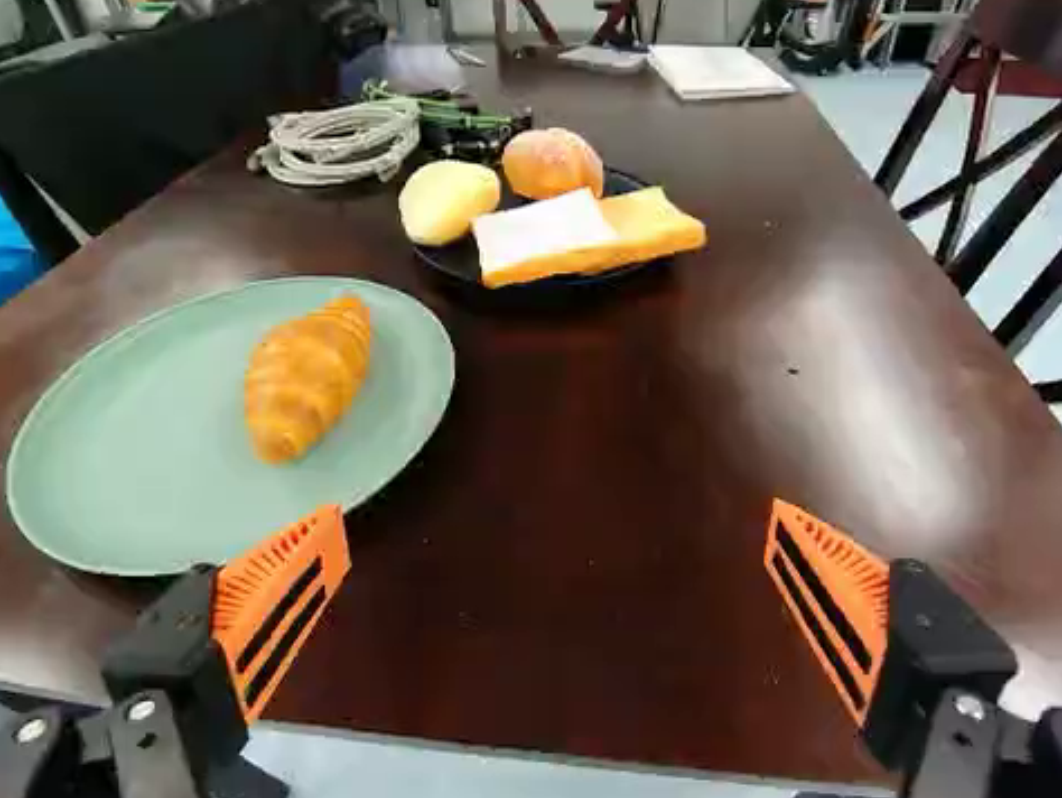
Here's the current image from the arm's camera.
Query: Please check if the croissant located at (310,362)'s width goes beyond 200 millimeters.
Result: nope
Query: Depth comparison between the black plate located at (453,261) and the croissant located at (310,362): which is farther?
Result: the black plate
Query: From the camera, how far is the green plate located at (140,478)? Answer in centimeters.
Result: ~30.4 centimeters
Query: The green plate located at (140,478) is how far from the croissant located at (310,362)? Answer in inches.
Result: ~4.6 inches
